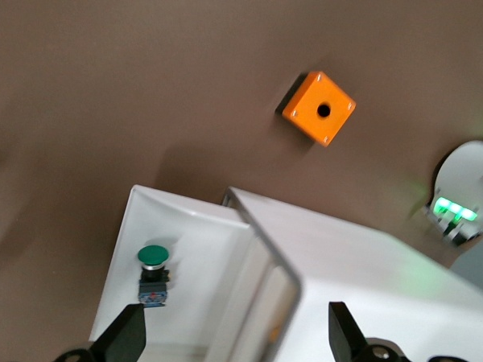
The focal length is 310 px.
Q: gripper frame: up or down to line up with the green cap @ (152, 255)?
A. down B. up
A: A. down
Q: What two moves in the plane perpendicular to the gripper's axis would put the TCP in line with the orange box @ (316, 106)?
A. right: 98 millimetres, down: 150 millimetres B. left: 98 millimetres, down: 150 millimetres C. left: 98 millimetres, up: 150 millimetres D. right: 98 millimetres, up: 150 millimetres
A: D. right: 98 millimetres, up: 150 millimetres
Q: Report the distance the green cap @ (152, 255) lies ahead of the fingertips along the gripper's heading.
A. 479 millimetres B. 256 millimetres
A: B. 256 millimetres
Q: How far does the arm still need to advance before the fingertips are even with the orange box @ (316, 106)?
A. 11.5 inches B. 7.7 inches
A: A. 11.5 inches
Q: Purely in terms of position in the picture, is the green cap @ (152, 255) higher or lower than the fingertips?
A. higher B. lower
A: A. higher
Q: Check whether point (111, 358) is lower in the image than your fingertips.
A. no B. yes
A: B. yes
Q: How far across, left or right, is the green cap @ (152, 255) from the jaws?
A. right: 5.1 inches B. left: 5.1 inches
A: B. left: 5.1 inches
